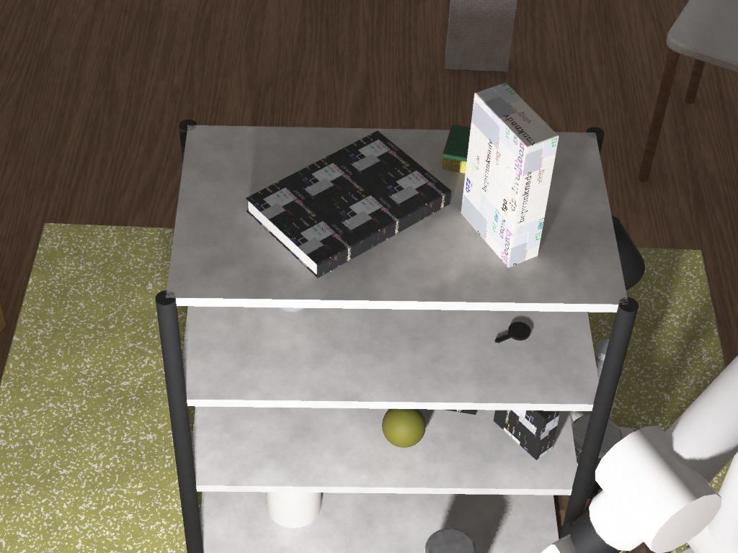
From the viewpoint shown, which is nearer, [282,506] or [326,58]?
[282,506]

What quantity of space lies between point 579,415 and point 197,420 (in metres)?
0.577

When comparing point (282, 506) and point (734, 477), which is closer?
point (734, 477)

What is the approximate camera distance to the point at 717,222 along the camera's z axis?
3461 mm

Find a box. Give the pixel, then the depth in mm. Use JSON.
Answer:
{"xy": [508, 173], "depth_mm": 1394}

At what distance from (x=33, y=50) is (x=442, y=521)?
2486mm

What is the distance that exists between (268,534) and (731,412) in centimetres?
75.3

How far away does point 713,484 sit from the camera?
1934mm

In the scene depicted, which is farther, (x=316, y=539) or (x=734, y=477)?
(x=316, y=539)

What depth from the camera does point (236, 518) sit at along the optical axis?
6.076ft

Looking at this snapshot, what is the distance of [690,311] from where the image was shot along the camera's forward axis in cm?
216.7

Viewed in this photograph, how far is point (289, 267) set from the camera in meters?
1.459

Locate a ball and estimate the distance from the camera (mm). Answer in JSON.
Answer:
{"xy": [403, 427], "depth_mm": 1689}

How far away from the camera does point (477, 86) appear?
3.814m

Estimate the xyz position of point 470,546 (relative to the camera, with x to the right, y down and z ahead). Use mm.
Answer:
(130, 346, 1707)

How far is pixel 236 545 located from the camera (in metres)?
1.822

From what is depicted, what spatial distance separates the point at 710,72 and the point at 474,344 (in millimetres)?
2527

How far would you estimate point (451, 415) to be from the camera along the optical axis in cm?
176.7

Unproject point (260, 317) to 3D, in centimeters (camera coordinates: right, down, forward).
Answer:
(-13.4, 5.1, 164.1)
